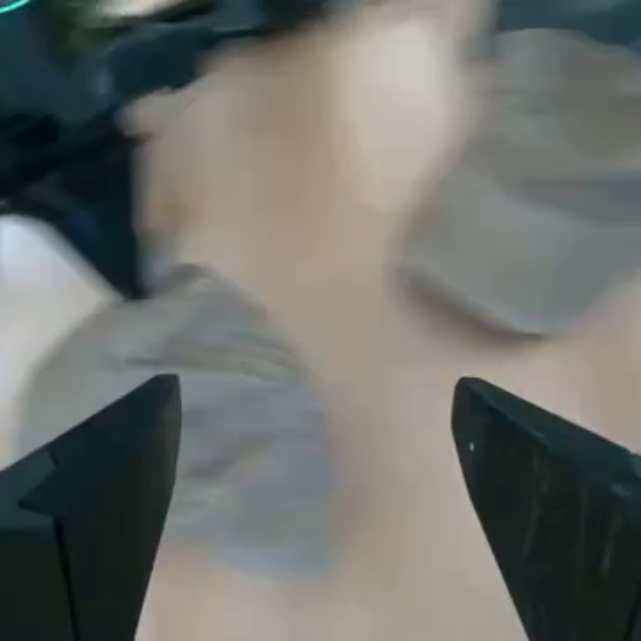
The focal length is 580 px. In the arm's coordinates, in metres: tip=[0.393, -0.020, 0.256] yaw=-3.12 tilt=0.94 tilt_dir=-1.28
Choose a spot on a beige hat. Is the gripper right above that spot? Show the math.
Beige hat: pixel (616, 154)
Spot straight below the gripper: (444, 579)
Error right in the picture ≈ 0.134 m
Error up in the picture ≈ 0.213 m
Picture right, in the arm's axes = (cos(yaw), sin(yaw)) = (cos(-3.12), sin(-3.12)) = (-1.000, -0.022)
Picture up, in the arm's axes = (-sin(yaw), cos(yaw)) = (0.022, -1.000)
Move = error right × picture right + error up × picture up = 0.134 × (-1.000, -0.022) + 0.213 × (0.022, -1.000) = (-0.129, -0.216) m
Target = tip + move = (0.393, -0.020) + (-0.129, -0.216) = (0.264, -0.236) m
Distance to move = √((-0.129)² + (-0.216)²) = 0.252 m
Lined up (within 0.02 m)? 0.252 ≥ 0.02, so no
